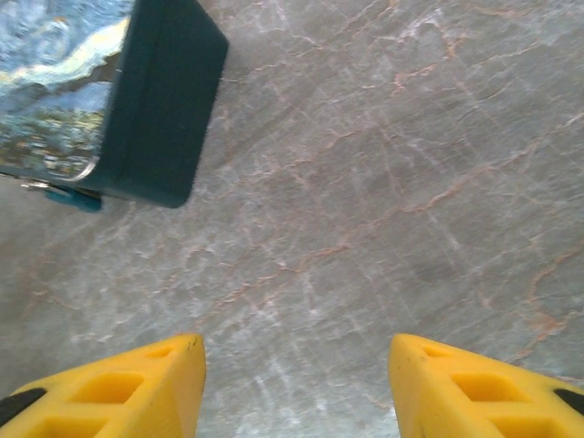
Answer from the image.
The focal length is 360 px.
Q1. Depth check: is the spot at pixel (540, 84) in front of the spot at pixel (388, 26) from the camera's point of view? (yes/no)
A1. yes

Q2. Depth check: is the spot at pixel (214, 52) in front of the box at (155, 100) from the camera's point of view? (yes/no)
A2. no

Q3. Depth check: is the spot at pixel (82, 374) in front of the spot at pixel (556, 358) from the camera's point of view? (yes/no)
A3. yes

